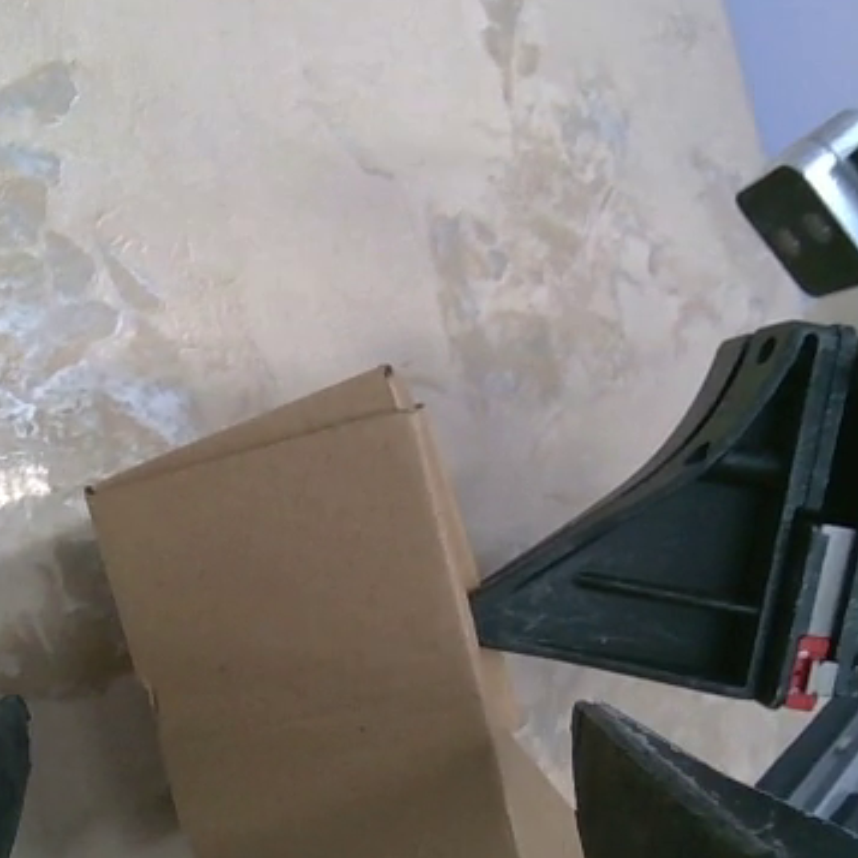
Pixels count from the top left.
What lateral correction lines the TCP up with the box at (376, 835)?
Right 1.3cm.
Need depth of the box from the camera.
17.2cm.
